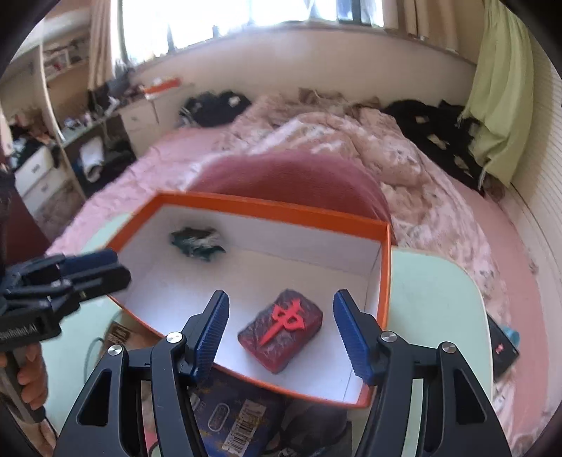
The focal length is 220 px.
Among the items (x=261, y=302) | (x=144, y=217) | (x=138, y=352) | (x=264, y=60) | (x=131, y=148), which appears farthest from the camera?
(x=131, y=148)

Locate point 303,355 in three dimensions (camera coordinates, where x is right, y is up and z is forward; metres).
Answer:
(0.017, -0.088, 0.146)

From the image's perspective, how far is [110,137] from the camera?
1.20 m

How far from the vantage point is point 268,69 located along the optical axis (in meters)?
0.99

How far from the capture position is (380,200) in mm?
266

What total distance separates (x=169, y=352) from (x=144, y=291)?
0.567 ft

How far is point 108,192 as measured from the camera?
740mm

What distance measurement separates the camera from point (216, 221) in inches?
8.32

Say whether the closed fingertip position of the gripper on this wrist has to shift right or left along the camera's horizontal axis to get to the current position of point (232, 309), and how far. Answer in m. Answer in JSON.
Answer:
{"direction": "left", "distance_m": 0.044}

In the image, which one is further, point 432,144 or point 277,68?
point 277,68

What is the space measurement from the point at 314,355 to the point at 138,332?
14.6 cm

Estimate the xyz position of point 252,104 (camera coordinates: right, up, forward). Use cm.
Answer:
(-17.3, 80.1, 110.4)

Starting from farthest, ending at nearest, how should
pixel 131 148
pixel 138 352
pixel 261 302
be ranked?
pixel 131 148 > pixel 261 302 > pixel 138 352

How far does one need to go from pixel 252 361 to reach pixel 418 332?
141 mm

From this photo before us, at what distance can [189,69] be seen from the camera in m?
1.07

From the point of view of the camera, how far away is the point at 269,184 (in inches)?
10.02

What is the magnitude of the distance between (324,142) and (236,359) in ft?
1.71

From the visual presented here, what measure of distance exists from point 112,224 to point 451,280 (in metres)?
0.51

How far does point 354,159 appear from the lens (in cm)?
52.7

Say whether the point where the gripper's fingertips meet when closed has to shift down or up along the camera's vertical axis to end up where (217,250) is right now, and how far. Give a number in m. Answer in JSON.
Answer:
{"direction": "up", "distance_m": 0.025}

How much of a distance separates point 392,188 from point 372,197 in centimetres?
32.5

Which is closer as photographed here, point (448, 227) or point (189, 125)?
point (448, 227)

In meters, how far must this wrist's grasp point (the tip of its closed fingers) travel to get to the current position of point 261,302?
0.06

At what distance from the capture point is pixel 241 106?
1.06 meters

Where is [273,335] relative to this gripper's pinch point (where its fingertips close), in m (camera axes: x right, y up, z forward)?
(-0.006, -0.029, 0.006)

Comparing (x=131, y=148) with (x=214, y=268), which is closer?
(x=214, y=268)

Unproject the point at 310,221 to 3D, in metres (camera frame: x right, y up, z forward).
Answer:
(0.024, 0.014, 0.172)
